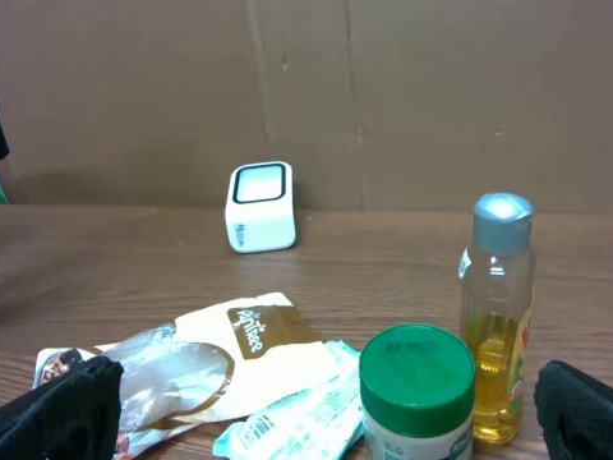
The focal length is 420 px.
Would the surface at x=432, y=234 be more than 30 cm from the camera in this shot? yes
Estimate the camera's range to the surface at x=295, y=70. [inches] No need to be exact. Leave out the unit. 23
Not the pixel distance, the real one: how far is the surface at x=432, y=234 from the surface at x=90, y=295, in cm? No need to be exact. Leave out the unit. 44
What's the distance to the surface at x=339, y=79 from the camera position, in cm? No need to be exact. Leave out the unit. 58
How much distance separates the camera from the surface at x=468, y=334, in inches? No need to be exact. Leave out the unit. 10
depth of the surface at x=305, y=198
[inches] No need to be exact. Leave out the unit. 27
